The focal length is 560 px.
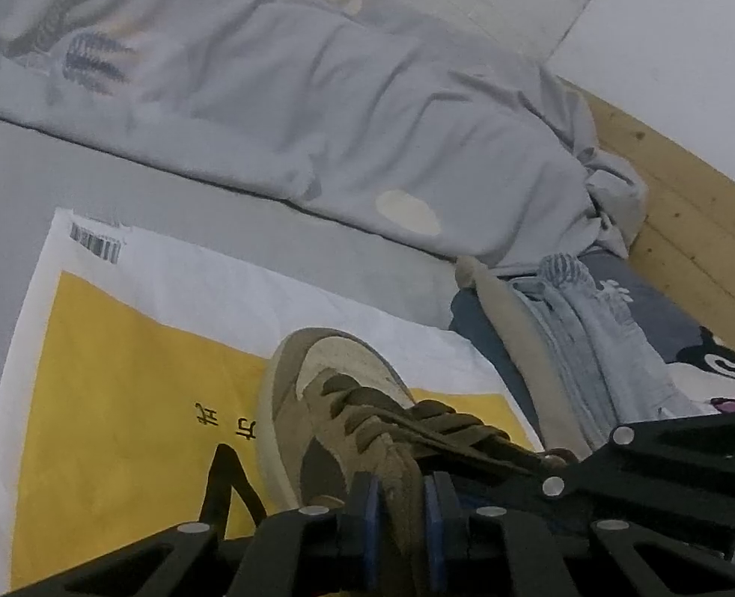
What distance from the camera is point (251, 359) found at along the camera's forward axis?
0.317m

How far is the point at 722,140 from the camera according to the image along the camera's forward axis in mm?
1001

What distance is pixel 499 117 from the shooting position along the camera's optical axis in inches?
35.94

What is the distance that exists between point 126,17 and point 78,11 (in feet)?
0.225

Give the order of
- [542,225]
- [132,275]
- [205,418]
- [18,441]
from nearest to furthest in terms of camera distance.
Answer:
[18,441], [205,418], [132,275], [542,225]

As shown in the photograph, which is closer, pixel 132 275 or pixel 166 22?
pixel 132 275

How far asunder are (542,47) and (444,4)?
1.143 feet

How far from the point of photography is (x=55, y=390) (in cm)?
20.0

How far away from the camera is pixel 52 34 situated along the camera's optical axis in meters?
0.512

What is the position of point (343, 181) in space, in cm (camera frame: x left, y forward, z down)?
(3.3, 73.3, -15.6)

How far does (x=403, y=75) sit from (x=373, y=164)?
0.191m

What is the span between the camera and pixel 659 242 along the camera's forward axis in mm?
1045

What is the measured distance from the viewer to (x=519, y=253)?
857mm

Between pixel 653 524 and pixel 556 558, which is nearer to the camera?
pixel 556 558

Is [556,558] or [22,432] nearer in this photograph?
[556,558]

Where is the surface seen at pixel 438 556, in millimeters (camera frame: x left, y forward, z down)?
(-13, 95, 48)

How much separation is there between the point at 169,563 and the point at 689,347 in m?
0.817

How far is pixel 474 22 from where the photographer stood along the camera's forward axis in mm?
1319

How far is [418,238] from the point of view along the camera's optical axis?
2.381ft

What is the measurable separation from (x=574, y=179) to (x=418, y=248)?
15.22 inches

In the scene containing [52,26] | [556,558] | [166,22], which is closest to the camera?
[556,558]

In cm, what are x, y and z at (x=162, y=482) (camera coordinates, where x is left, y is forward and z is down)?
(8.6, 21.2, 7.4)

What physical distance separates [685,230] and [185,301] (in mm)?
1031
